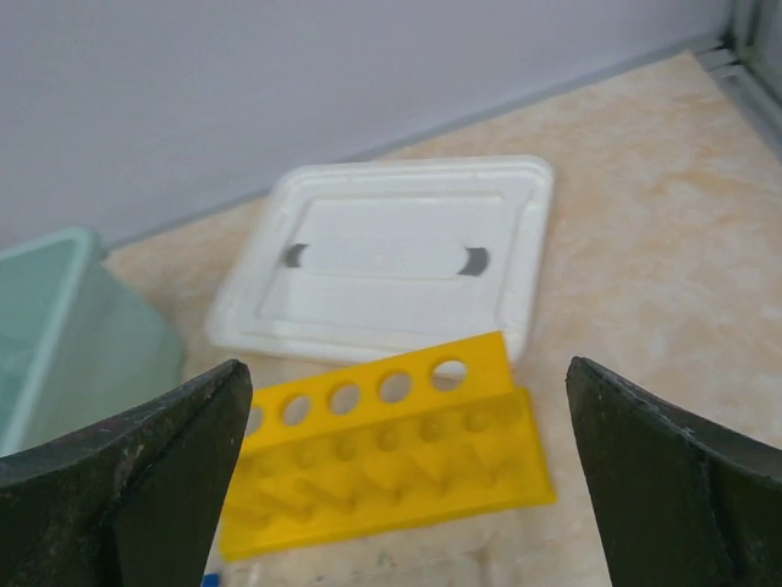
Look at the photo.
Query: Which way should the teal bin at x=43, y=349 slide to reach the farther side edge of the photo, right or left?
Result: Right.
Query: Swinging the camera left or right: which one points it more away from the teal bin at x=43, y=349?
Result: Right.
